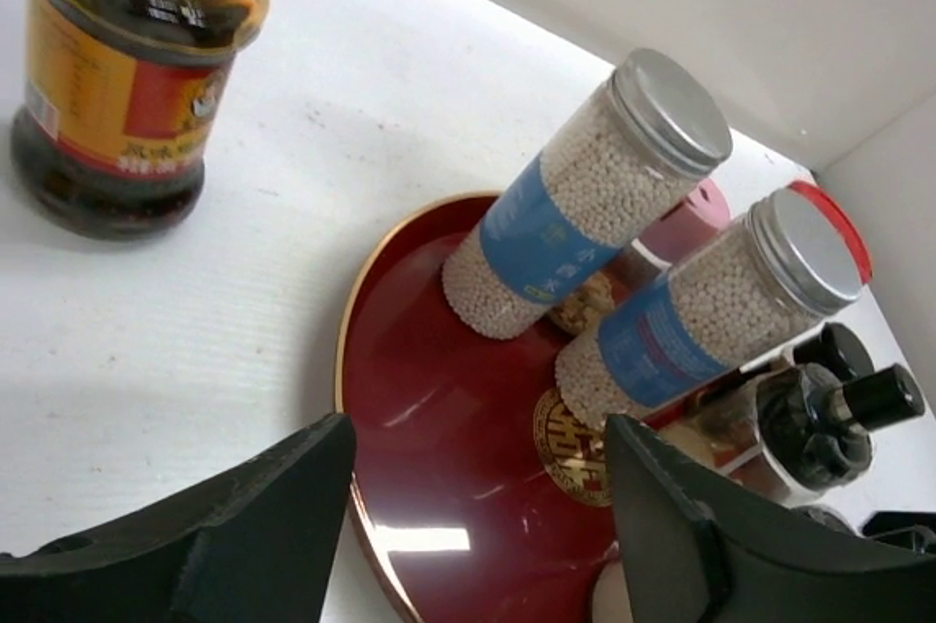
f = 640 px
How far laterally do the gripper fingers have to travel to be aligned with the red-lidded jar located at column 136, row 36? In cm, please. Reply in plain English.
For the red-lidded jar located at column 136, row 36: 9.8 cm to the left.

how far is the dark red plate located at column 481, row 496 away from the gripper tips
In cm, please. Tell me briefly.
15.6 cm from the fingertips.

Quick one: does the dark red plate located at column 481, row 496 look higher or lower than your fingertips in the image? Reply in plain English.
In the image, the dark red plate located at column 481, row 496 appears lower than the fingertips.

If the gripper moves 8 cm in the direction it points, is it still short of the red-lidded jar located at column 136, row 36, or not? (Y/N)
Y

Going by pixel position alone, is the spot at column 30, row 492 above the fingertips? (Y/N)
N.

